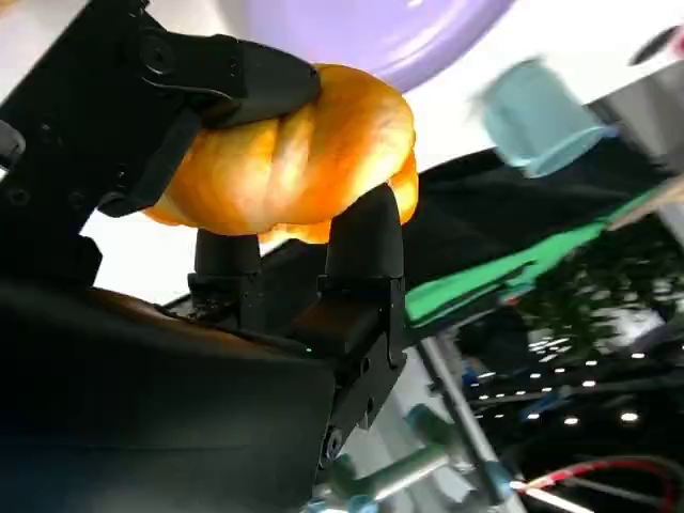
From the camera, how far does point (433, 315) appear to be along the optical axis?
1166mm

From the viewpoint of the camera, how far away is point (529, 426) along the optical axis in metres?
4.025

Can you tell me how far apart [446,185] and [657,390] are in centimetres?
450.6

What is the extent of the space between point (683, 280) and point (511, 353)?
5.508ft

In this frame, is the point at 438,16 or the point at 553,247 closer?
the point at 438,16

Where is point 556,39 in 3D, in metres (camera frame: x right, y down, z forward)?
(0.204, -0.212, 0.396)

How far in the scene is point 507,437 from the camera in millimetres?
4002

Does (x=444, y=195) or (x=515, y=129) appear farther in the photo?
(x=444, y=195)

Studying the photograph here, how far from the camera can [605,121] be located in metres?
1.033

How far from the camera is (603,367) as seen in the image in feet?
13.584

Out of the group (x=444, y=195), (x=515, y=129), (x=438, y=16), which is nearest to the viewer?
(x=438, y=16)

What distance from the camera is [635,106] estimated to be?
1.804 metres

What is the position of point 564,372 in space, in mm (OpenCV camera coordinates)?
(2220, 1118, 4149)

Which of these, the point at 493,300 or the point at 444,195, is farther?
the point at 493,300

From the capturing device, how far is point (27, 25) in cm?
19.0

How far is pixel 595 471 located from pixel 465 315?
3178 mm

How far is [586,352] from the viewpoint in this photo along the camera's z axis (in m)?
4.038

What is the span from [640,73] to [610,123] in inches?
20.19

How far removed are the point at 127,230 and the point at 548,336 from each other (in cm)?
430.8

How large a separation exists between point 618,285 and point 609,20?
13.880ft

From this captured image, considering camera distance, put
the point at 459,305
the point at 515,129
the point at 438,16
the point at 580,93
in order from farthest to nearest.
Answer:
the point at 459,305, the point at 580,93, the point at 515,129, the point at 438,16

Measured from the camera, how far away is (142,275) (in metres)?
0.443

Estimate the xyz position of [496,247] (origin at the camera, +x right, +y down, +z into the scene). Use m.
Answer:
(0.333, -0.029, 0.905)
